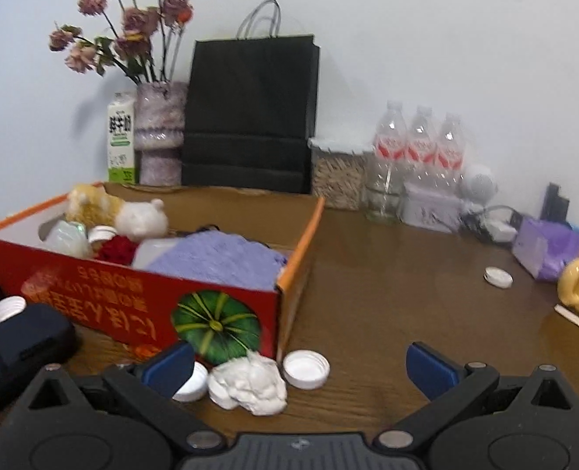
Taking depth into account, what's the distance between the spot at pixel [116, 251] and the spot at pixel [191, 50], in inches? Answer in JSON.
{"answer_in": 23.4}
Under 34 in from the camera, the spot at pixel [425, 51]? Answer in JSON.
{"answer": true}
Looking at this photo, is the spot at pixel [191, 50] or the spot at pixel [476, 85] farther from where the picture was taken? Answer in JSON.
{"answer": "spot at pixel [191, 50]"}
the spot at pixel [283, 10] or the spot at pixel [116, 251] nearer to camera
Answer in JSON.
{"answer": "spot at pixel [116, 251]"}
